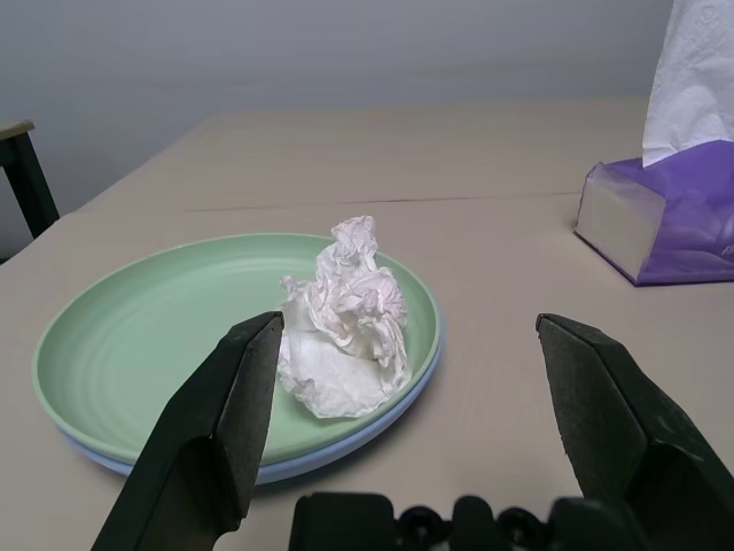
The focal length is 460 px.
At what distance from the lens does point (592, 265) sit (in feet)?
1.06

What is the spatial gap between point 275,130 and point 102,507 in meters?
0.73

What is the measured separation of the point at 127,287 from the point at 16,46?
143.1cm

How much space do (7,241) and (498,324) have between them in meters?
1.89

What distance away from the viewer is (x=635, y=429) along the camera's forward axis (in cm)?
7.4

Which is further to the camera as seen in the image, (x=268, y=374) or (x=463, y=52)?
(x=463, y=52)

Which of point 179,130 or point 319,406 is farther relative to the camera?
point 179,130

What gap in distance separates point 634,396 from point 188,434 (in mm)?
77

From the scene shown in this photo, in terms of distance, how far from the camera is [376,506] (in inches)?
2.30

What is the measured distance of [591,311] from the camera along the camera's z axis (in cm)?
27.3

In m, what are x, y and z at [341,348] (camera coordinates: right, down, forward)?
(-0.011, 0.030, 0.193)

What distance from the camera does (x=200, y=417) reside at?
77 millimetres

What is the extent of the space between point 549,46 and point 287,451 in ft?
4.78

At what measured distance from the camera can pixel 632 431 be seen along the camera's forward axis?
0.07 meters

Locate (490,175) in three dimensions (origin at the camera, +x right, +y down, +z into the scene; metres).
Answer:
(0.141, -0.119, 0.513)

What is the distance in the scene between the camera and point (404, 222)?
403 mm

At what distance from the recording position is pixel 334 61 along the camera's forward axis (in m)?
1.28

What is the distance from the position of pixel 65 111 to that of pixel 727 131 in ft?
5.23

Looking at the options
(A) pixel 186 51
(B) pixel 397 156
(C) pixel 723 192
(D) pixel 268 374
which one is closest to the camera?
(D) pixel 268 374

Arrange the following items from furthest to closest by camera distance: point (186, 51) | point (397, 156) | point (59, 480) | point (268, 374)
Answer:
point (186, 51)
point (397, 156)
point (59, 480)
point (268, 374)

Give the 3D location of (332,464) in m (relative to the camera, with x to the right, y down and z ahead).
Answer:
(-0.014, 0.076, 0.184)

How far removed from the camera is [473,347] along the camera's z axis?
0.25 m

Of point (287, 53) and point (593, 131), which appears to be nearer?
point (593, 131)
